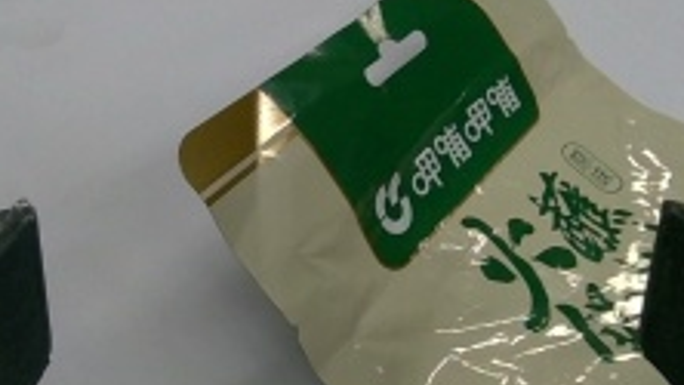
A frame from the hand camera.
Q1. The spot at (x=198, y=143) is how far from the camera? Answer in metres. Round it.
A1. 0.12 m.

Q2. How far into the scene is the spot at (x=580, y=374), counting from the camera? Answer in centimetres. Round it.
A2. 15 cm.

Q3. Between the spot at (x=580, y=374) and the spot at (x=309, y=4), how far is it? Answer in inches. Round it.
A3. 5 in.

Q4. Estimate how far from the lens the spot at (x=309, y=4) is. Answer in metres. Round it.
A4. 0.22 m.

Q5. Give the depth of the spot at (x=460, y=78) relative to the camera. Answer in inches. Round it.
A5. 7 in.

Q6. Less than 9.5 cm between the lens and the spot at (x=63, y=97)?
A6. Nope.

